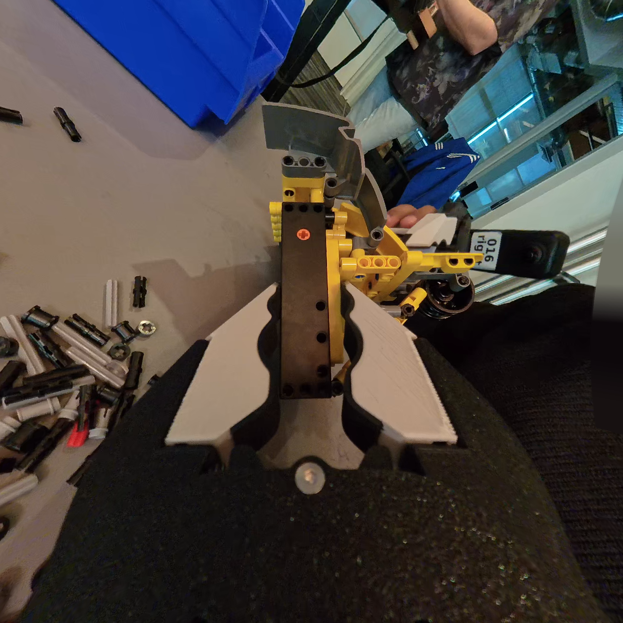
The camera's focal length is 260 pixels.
Operator: Distance of the spot at pixel x=598, y=30 relative to the spot at pixel x=16, y=117? Report lengths in mm.
Robot: 4703
Operator: distance camera the spot at pixel x=461, y=106
Report lengths in mm.
Robot: 4599
Operator: If you measured from the camera, how much farther would the spot at pixel x=423, y=113 be than the spot at pixel x=556, y=493? Report lengths in mm.
Robot: 1107
Operator: Tell me how far into the scene the spot at pixel x=598, y=30 sits, measured from the camera. Report lengths in mm.
Robot: 2583
